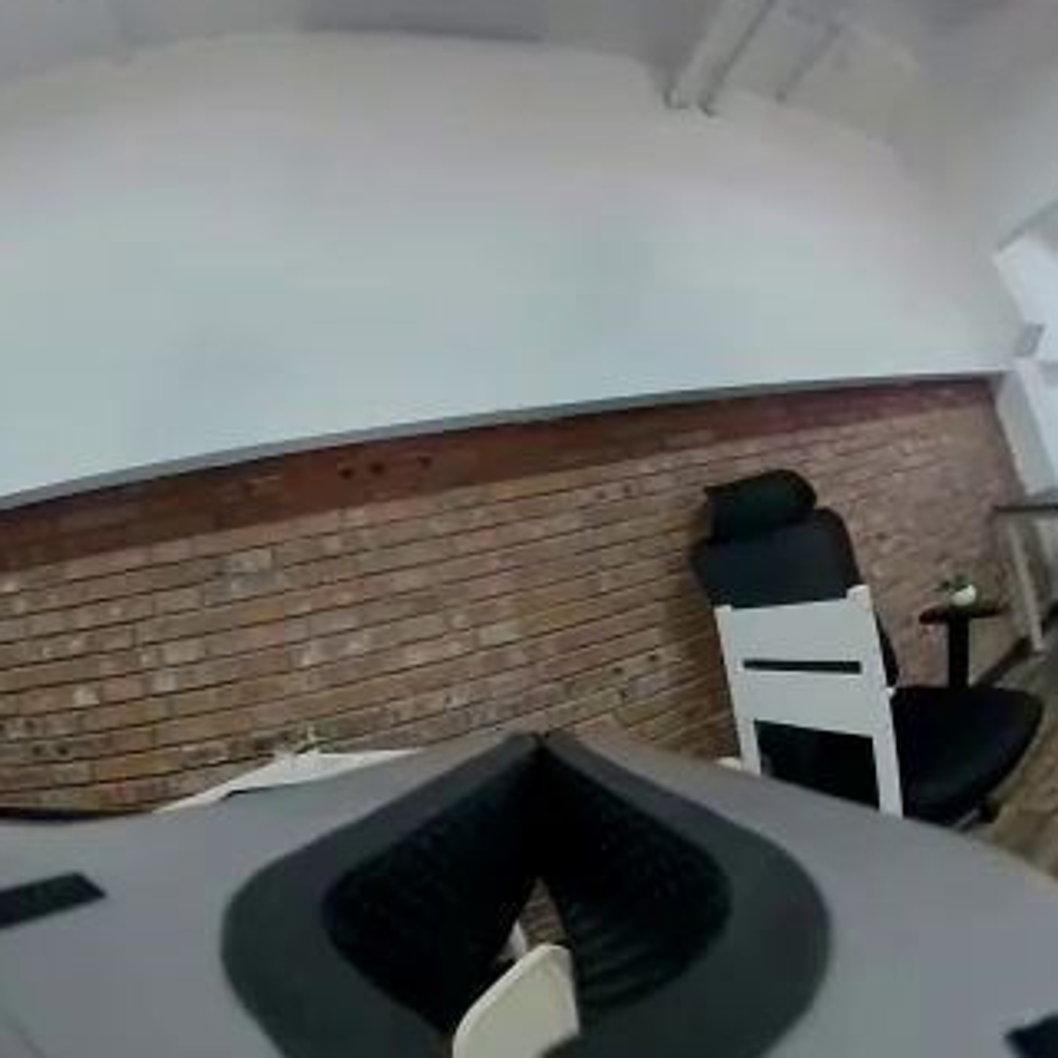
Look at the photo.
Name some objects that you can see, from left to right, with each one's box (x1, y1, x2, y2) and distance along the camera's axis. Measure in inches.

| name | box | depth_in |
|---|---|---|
| white table | [155, 751, 407, 813] | 30.3 |
| black office chair | [691, 469, 1041, 827] | 51.0 |
| white chair | [714, 585, 903, 817] | 32.7 |
| black side table | [919, 598, 1005, 688] | 38.9 |

